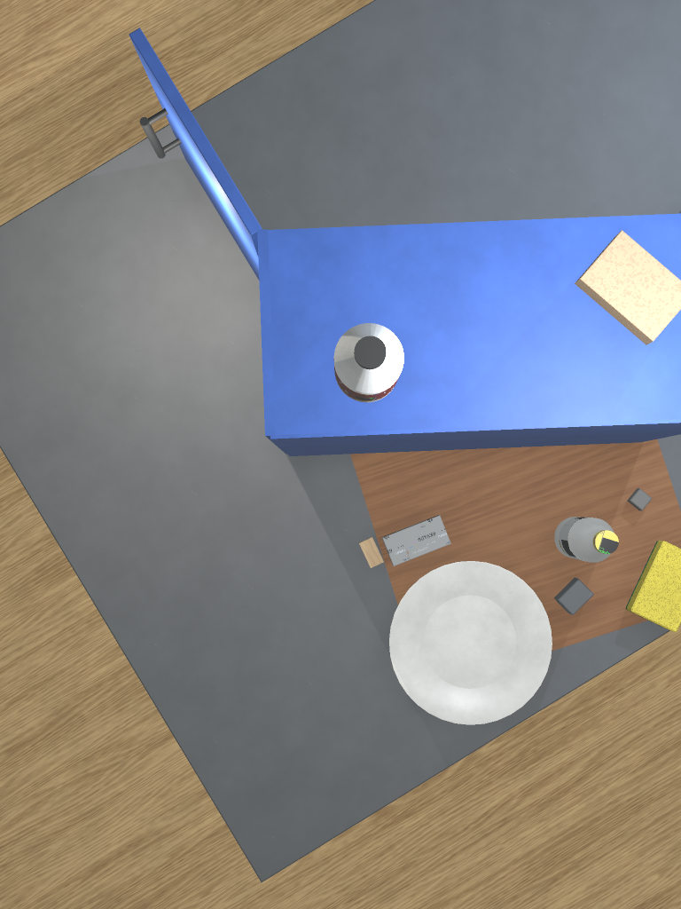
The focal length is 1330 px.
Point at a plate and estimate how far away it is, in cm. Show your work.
Location: (470, 643)
Edges: (412, 585), (528, 700)
Size in pixels = √((528 − 412)² + (700 − 585)²) = 163 px
Physical size ≈ 23.2 cm
Distance = focal length × physical size / size in pixels = 1330 × 23.2 / 163 = 189.3 cm
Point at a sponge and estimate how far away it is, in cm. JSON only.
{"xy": [660, 588], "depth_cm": 188.1}
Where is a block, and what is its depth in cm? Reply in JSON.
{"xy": [639, 499], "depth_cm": 190.1}
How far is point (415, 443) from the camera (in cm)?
165.4
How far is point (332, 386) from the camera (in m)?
1.405
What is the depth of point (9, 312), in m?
1.934
